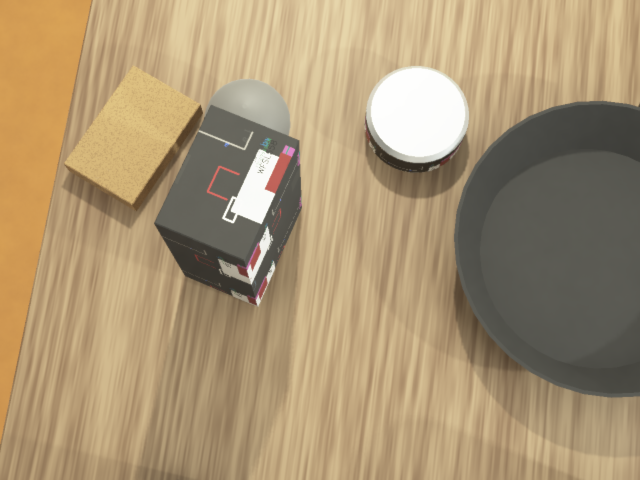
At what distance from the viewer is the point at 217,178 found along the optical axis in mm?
670

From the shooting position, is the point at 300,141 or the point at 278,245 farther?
the point at 300,141

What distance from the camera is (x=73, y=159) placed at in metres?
0.827

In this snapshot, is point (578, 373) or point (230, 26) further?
point (230, 26)

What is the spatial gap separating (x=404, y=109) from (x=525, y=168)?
0.116 m

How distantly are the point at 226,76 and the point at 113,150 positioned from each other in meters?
0.119

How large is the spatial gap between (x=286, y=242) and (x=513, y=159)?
0.657 ft

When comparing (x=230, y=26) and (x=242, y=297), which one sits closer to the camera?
(x=242, y=297)

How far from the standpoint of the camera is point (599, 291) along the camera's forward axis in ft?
2.693

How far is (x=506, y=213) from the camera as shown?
836 millimetres

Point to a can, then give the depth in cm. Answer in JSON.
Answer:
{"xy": [416, 119], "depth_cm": 82.3}

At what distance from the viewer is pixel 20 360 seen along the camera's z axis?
80.8 cm

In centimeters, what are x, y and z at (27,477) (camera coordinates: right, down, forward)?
(-22.9, 18.6, 78.6)

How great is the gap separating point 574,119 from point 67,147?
1.394ft

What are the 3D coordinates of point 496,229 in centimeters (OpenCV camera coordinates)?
(14.6, -0.9, 83.3)

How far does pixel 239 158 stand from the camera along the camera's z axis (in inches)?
26.51

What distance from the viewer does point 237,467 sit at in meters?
0.789

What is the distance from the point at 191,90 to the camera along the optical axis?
0.866 metres
